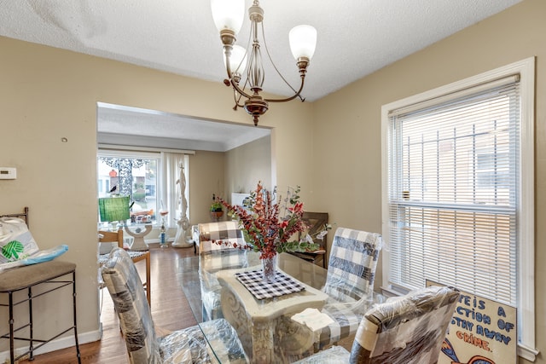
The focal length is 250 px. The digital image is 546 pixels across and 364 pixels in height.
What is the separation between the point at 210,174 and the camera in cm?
645

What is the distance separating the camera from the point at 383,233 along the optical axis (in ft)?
7.64

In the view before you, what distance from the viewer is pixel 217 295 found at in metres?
1.66

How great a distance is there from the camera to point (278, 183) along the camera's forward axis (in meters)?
3.08

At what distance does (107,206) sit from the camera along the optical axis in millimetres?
2943

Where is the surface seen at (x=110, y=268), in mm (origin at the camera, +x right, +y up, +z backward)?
(-613, -325, -935)

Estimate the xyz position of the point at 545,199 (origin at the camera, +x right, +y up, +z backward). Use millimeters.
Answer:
(1571, -98, -1429)

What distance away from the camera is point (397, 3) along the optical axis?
5.01ft

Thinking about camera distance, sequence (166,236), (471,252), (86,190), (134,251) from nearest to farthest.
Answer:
(471,252) → (86,190) → (134,251) → (166,236)

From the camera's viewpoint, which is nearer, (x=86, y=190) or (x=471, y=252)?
(x=471, y=252)

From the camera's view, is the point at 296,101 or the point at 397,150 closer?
the point at 397,150

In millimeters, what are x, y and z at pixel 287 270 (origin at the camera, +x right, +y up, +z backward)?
(119, -705, -1969)

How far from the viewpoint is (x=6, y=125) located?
1.88 metres

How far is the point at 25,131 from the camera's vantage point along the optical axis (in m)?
1.93

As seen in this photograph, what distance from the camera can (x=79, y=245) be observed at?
6.92 feet

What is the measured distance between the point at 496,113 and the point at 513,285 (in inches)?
43.5

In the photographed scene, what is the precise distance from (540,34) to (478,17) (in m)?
0.37

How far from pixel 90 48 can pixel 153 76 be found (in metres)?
0.51

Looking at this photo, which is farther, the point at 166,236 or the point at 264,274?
the point at 166,236

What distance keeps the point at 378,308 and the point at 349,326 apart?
0.70 m

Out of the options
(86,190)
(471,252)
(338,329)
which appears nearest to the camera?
(338,329)

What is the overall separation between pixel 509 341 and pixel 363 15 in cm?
220

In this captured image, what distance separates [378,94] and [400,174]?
81cm
